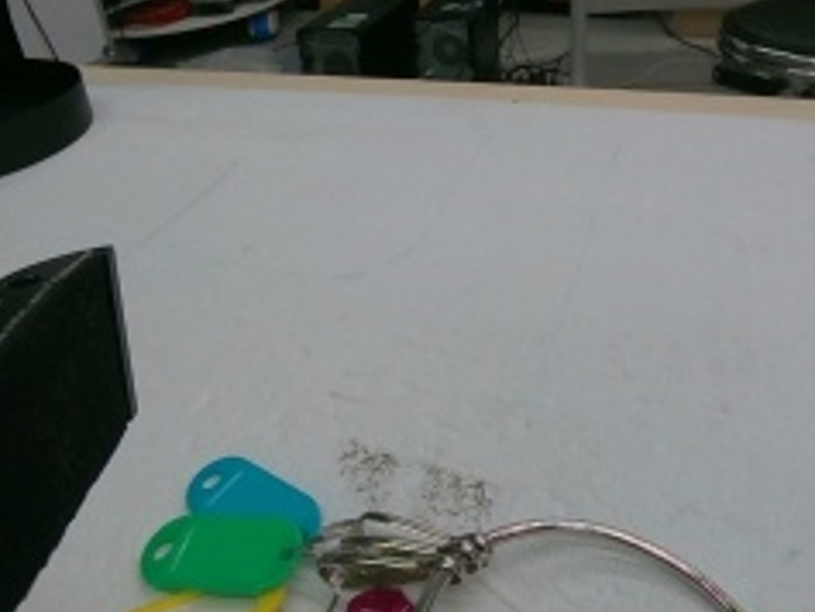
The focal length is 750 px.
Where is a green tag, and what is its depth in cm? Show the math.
Position in the image: (218, 555)
Edge pixels: (142, 556), (300, 556)
Size in the image = 300 − 142 = 158 px
Actual size ≈ 4.4 cm
Depth = focal length × actual size / size in the image = 750 × 4.4 / 158 = 20.9 cm
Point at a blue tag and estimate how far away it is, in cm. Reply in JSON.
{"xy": [238, 489], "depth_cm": 21.9}
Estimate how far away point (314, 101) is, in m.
0.501
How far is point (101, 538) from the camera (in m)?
0.214
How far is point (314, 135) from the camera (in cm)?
44.7
